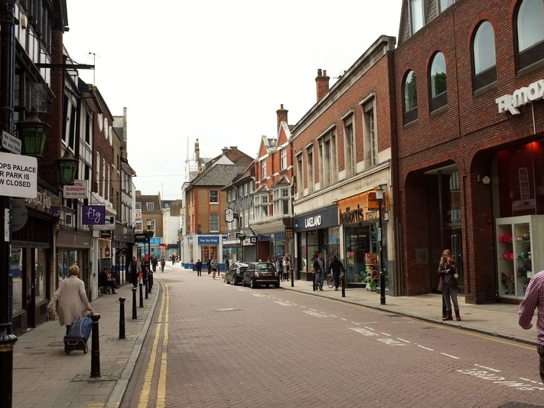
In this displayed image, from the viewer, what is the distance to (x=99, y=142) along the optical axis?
28.7 meters

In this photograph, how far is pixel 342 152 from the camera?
30258 millimetres

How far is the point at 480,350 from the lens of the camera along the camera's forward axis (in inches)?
407

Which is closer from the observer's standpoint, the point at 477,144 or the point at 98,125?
the point at 477,144

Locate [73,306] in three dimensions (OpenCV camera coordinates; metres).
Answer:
(-3.89, 2.01, 11.09)

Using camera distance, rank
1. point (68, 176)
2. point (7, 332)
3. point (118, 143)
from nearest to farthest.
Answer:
point (7, 332) < point (68, 176) < point (118, 143)

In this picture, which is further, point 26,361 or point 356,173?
point 356,173

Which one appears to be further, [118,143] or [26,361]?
[118,143]

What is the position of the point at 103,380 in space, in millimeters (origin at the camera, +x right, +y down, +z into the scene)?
(-2523, 2638, 8466)

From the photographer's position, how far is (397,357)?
987 centimetres

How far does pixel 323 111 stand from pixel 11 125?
2801 cm

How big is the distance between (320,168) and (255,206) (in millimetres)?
20509

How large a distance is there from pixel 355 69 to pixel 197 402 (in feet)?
74.3

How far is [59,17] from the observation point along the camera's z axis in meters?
18.4

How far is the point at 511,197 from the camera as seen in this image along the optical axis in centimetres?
1770

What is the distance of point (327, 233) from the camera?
112 ft

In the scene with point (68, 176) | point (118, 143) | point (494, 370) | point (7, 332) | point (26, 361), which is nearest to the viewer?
point (7, 332)

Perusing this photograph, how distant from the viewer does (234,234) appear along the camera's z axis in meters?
65.5

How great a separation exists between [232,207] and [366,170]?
135 feet

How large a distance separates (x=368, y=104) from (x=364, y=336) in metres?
15.7

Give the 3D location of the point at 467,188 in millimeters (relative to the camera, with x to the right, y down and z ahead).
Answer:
(6335, -495, 18237)

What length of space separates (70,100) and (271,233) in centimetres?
3042

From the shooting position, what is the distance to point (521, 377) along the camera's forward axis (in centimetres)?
802
